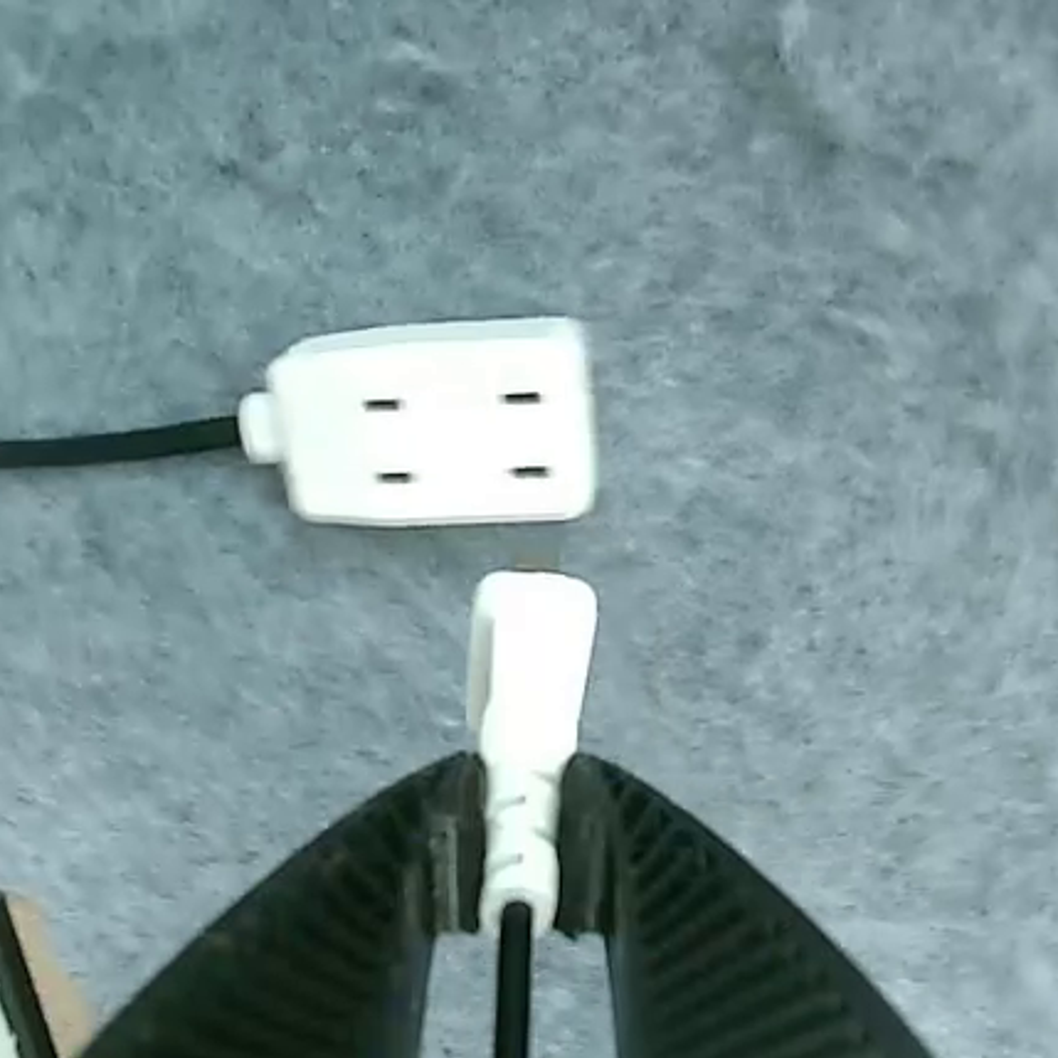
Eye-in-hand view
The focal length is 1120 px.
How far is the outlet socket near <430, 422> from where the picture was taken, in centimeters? 19.1cm, roughly.
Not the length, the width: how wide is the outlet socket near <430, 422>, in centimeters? Maybe 3.5cm.
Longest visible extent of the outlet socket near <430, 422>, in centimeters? Estimated 6.3cm.
